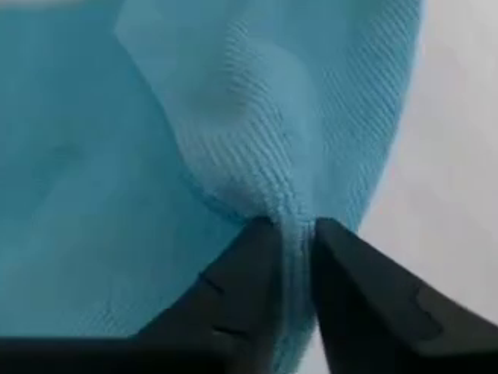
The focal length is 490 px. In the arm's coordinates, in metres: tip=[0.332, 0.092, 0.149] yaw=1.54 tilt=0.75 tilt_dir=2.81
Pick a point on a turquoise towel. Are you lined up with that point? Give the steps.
Turquoise towel: pixel (28, 152)
Going straight down, the gripper lands at: (187, 287)
Gap right in the image ≈ -0.083 m
Gap up in the image ≈ 0.058 m
Image right, in the arm's axes = (cos(yaw), sin(yaw)) = (cos(1.54), sin(1.54)) = (0.031, 1.000)
Image up, in the arm's axes = (-sin(yaw), cos(yaw)) = (-1.000, 0.031)
Move = gap right × image right + gap up × image up = -0.083 × (0.031, 1.000) + 0.058 × (-1.000, 0.031) = (-0.061, -0.081) m
Goal = tip + move = (0.332, 0.092) + (-0.061, -0.081) = (0.271, 0.011) m
Distance to move = √((-0.061)² + (-0.081)²) = 0.101 m
Lined up (within 0.02 m)? 0.101 ≥ 0.02, so no
